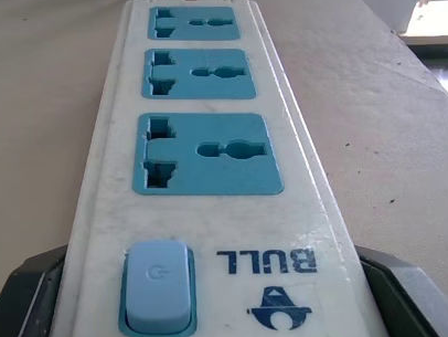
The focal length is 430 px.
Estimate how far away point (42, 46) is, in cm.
23.0
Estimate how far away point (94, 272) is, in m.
0.08
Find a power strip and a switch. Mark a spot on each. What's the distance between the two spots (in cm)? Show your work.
Power strip: at (219, 334), depth ≈ 6.9 cm
Switch: at (157, 293), depth ≈ 7.1 cm
Gap across the image ≈ 1.2 cm
Depth gap = 7.1 - 6.9 = 0.2 cm
Distance = √(gap across the image² + depth gap²) = √(1.2² + 0.2²) = 1.2 cm
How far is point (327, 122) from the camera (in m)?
0.18
